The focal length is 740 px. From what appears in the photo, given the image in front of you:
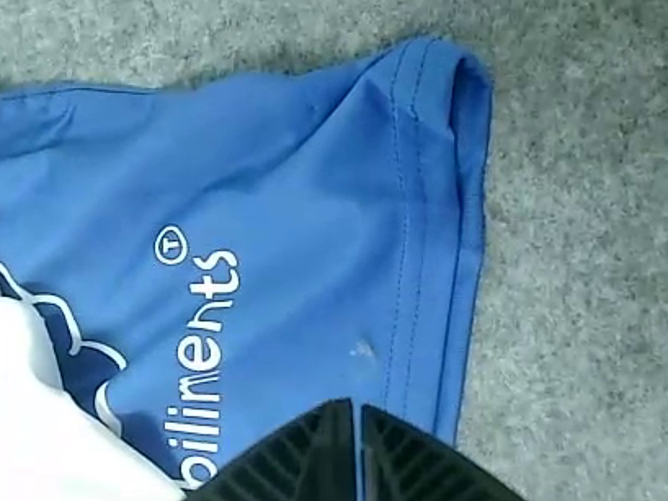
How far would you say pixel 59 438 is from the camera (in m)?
0.25

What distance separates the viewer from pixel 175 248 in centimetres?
24.0

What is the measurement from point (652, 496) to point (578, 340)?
5.9 centimetres

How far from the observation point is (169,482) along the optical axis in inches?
10.11

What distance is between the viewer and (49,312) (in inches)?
10.05

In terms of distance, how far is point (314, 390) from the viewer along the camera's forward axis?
245mm

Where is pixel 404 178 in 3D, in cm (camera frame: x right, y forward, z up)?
(2.1, 21.8, 2.1)

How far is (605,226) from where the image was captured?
0.731 feet

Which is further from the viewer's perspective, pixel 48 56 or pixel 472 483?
pixel 48 56

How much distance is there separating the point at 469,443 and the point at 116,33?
17.4 centimetres

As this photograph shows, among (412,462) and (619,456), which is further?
(619,456)

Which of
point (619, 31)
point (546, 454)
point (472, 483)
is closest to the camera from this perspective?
point (472, 483)

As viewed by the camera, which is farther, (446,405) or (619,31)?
(446,405)

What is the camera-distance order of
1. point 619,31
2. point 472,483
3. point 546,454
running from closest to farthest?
point 472,483 < point 619,31 < point 546,454

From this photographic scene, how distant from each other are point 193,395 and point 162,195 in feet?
0.22

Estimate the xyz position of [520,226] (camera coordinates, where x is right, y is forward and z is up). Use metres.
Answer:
(0.058, 0.228, 0.008)

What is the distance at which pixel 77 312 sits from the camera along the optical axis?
25.4 centimetres

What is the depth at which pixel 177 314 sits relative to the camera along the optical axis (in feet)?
0.80

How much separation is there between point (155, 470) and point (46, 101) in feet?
0.41

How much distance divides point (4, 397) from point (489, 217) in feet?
0.54

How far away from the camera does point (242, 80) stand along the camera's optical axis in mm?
224

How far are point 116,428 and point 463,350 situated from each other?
0.389 feet

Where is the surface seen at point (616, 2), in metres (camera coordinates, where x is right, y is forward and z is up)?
(0.082, 0.214, 0.072)
